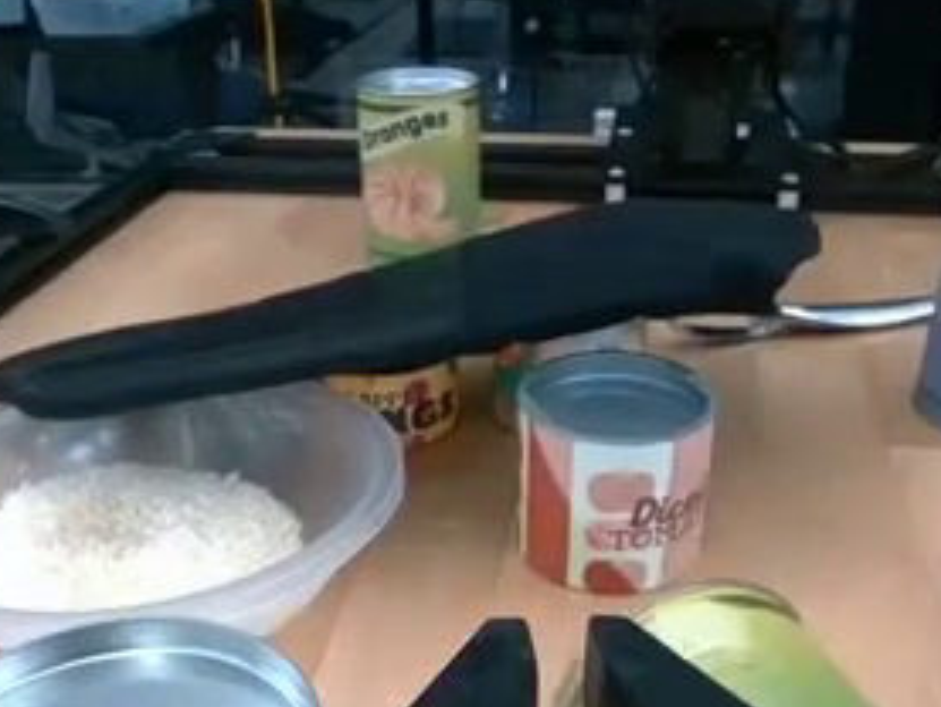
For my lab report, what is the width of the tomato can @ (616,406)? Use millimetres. 58 mm.
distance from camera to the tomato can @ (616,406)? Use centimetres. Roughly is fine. 34 cm.
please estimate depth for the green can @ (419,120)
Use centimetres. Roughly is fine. 49 cm.
